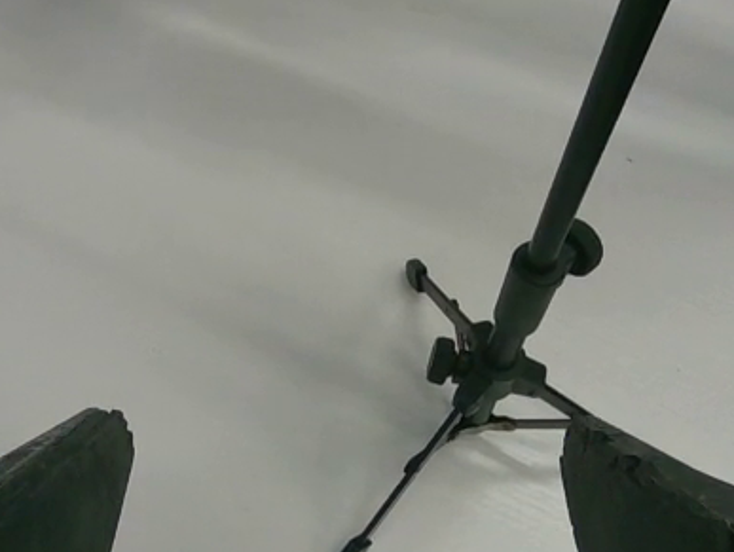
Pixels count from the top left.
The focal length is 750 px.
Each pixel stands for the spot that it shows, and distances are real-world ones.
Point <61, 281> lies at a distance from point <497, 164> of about 28.0 cm.
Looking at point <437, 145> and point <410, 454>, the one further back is point <437, 145>.
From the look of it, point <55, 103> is 51.0 cm from the camera.
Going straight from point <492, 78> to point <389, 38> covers 8.1 cm.
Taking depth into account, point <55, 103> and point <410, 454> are 33.8 cm apart.
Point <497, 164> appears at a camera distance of 49.1 cm.
